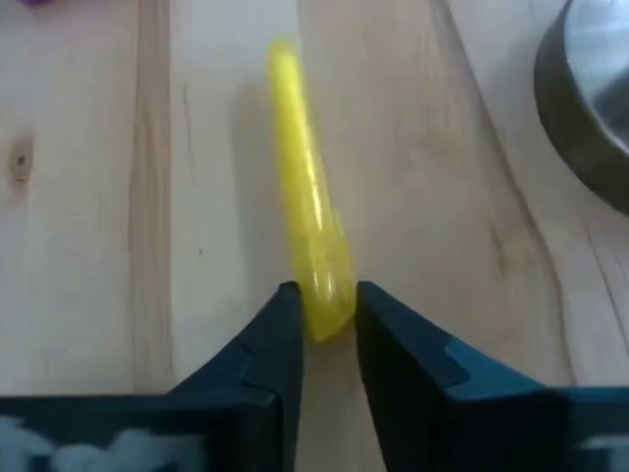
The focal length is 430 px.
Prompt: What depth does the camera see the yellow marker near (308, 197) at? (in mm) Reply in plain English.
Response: Along the camera's viewing axis, the yellow marker near (308, 197) is 97 millimetres out.

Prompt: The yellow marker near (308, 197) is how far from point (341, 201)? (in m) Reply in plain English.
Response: The distance of point (341, 201) from the yellow marker near (308, 197) is about 0.011 metres.

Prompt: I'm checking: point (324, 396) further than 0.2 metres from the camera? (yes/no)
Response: No.

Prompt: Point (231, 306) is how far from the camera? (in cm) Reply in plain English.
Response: Point (231, 306) appears at a camera distance of 10.0 centimetres.

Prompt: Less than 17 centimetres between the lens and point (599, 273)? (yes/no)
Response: Yes.

